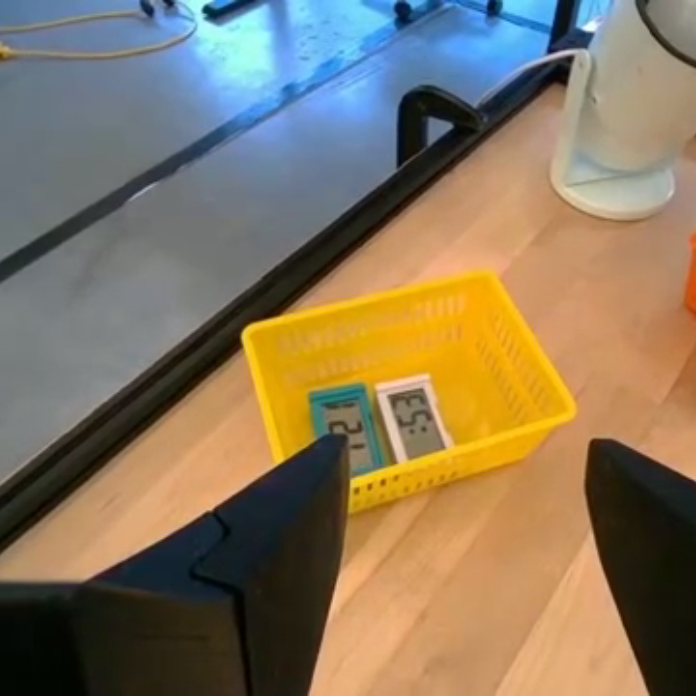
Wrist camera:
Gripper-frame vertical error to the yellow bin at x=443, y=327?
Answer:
64 millimeters down
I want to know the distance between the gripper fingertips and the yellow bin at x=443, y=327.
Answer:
290 millimeters
